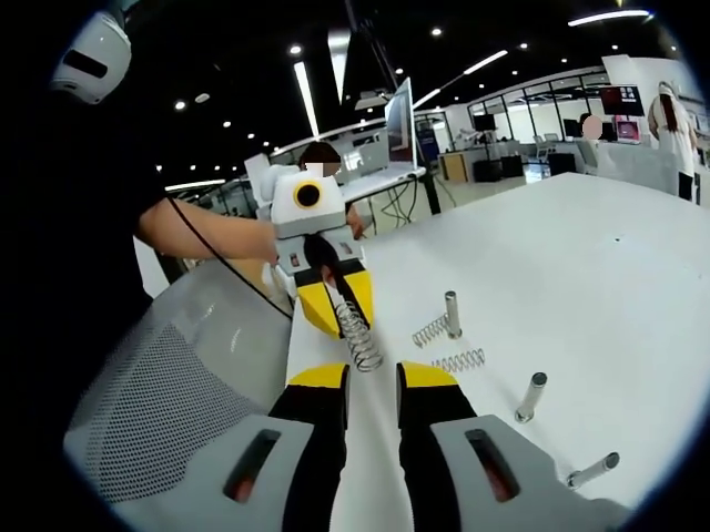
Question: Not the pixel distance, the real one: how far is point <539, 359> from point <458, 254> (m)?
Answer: 0.271

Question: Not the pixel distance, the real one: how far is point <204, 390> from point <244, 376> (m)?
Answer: 0.061

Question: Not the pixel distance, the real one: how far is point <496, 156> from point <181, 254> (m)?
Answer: 5.449

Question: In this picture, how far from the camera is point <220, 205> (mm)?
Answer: 4443

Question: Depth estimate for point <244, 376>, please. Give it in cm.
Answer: 23.0

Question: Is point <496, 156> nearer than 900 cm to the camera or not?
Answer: yes

